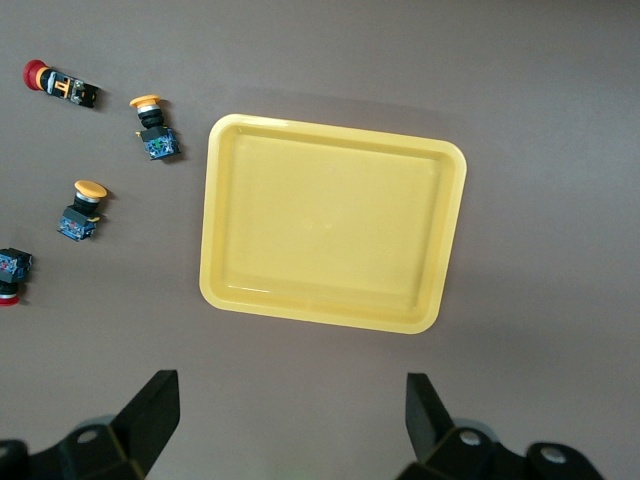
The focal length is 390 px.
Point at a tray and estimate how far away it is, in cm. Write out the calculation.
Pixel: (330, 220)
Edge pixels: (204, 208), (452, 240)
Apparent size = √((452 − 204)² + (240 − 208)²) = 250 px
True size ≈ 33.3 cm
Depth = focal length × true size ÷ apparent size = 390 × 33.3 ÷ 250 = 51.9 cm
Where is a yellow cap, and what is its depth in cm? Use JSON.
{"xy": [90, 189], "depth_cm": 51.6}
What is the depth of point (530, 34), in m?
0.485
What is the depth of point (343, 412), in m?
0.602
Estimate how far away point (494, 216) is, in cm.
53.3
